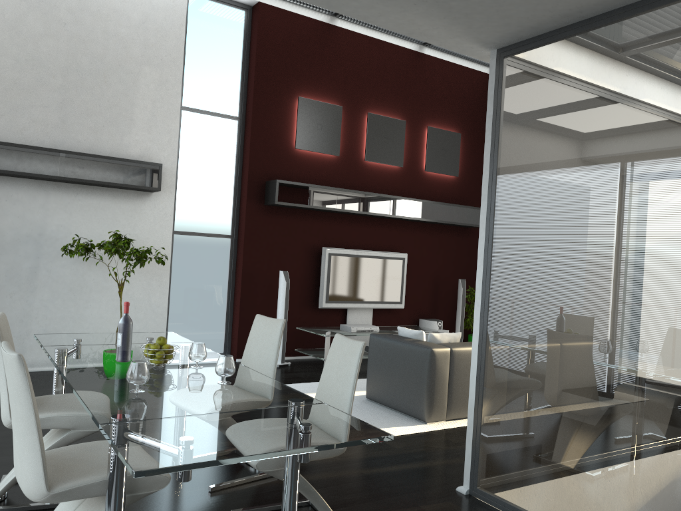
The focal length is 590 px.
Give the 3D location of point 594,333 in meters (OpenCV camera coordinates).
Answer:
(1.27, 0.39, 2.93)

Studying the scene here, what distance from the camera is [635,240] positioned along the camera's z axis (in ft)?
9.13

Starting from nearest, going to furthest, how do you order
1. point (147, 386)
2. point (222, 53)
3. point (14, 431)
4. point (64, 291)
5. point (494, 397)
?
point (14, 431)
point (147, 386)
point (494, 397)
point (64, 291)
point (222, 53)

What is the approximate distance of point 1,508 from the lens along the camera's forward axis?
9.64 ft

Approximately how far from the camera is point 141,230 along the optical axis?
6.67 m

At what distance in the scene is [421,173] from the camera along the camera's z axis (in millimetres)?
8879

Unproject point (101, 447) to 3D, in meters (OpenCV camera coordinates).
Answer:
(-1.05, 0.85, 2.60)

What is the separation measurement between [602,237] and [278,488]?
7.50 feet

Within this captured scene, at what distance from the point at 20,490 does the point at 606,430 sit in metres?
3.10

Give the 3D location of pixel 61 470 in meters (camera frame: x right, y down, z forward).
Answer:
(-1.11, 0.85, 2.34)

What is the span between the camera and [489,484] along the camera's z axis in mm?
3446

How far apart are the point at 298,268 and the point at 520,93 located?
4.78 meters

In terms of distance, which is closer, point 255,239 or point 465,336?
point 255,239

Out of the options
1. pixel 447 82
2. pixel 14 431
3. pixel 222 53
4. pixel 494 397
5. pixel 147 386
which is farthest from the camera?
pixel 447 82

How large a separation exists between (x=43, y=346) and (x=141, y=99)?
3890 mm

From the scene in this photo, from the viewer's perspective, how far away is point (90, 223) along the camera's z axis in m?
6.37

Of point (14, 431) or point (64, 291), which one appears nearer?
point (14, 431)

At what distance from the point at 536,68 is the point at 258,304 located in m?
4.97

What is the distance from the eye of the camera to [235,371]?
3.16 metres

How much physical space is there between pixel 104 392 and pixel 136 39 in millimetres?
5180

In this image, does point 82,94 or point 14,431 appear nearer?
point 14,431

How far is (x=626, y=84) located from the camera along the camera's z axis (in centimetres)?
287

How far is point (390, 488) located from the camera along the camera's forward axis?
11.7 feet
